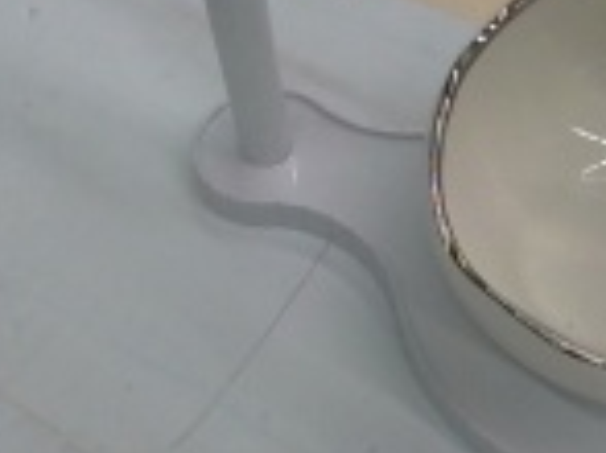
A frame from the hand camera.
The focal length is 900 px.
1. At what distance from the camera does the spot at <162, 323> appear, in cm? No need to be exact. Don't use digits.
Thirty-three centimetres.
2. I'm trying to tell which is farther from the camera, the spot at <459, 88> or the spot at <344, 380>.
The spot at <344, 380>.
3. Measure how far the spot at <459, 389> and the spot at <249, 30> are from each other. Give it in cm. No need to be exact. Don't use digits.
Thirteen centimetres.
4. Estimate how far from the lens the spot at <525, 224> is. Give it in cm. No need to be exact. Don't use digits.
Thirty-one centimetres.
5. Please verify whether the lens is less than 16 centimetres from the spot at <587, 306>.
No.
